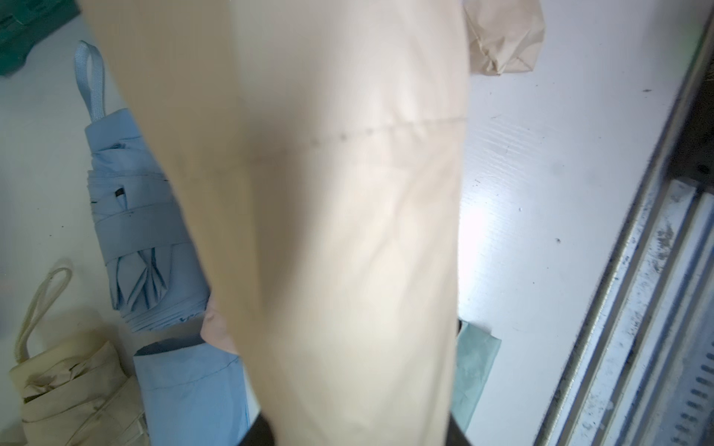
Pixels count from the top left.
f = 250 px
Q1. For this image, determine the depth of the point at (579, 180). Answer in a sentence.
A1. The point at (579, 180) has a depth from the camera of 22.4 cm.

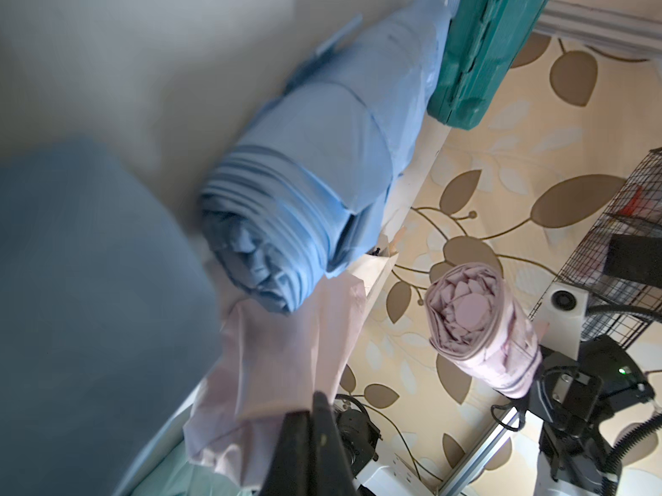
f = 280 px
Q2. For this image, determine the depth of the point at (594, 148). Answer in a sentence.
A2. The point at (594, 148) has a depth from the camera of 58.5 cm.

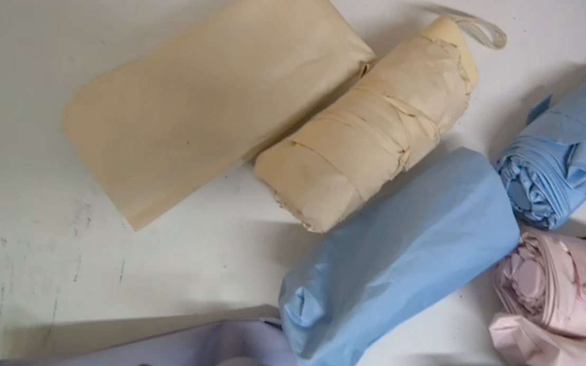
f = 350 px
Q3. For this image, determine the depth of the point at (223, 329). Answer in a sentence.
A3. The point at (223, 329) has a depth from the camera of 21.3 cm.

